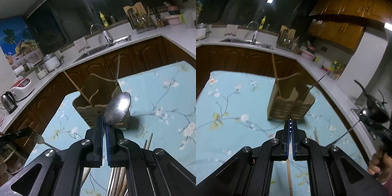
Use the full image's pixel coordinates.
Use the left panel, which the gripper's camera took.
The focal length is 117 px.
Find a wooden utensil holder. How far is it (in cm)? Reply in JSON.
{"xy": [88, 114], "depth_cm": 36.4}
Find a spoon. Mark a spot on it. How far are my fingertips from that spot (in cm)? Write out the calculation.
Where the fingertips would meet: at (103, 120), depth ≈ 12.9 cm
Spoon: at (117, 109), depth ≈ 10.5 cm
Ahead = object depth - fingertip depth = 10.5 - 12.9 = -2.4 cm
Right of the fingertips ≈ 1.3 cm
Down from the fingertips ≈ -1.7 cm
Total distance = √(ahead² + right² + down²) = √((-2.4)² + 1.3² + (-1.7)²) = 3.2 cm
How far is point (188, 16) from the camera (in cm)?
72.1
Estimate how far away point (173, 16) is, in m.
1.052
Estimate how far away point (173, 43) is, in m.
0.716
